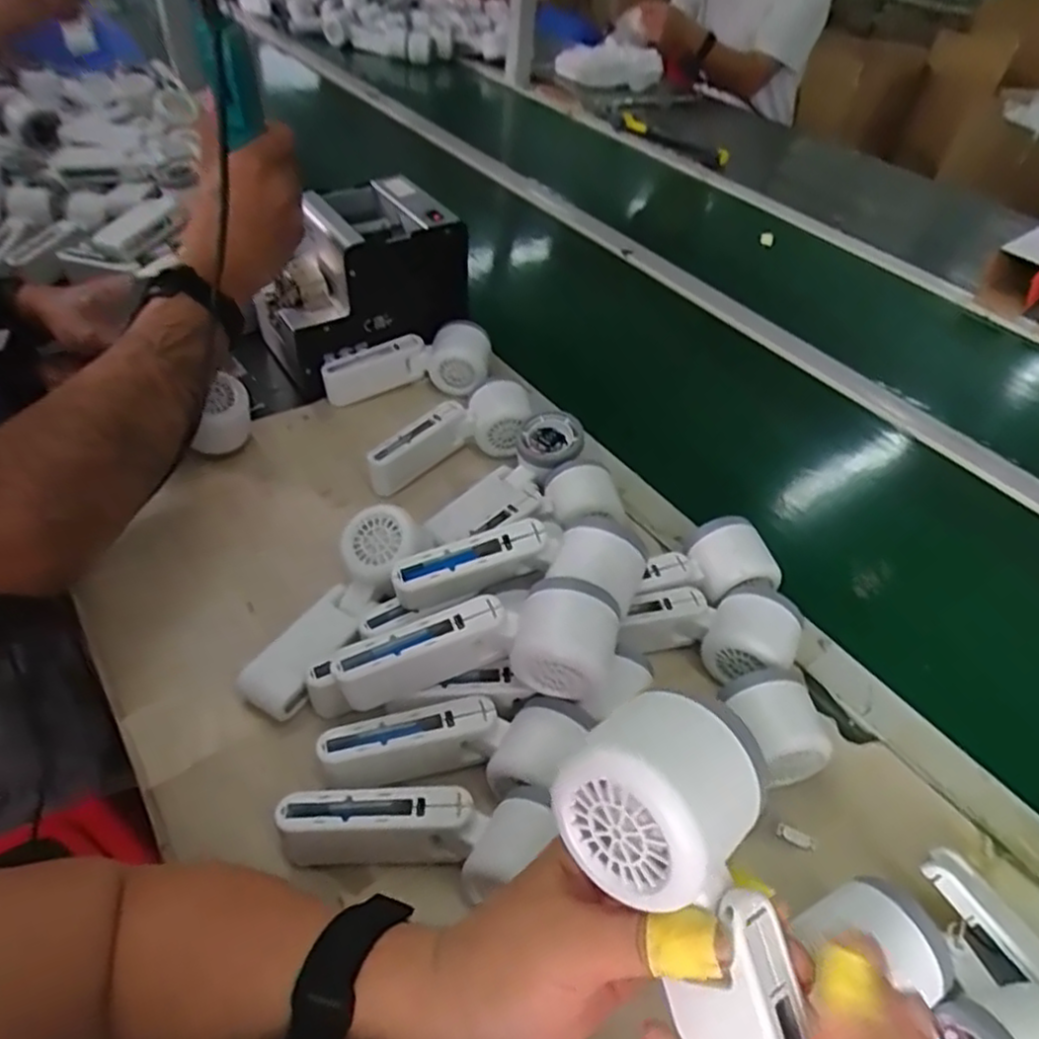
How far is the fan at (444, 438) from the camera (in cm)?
61.7
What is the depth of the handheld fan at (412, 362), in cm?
67.8
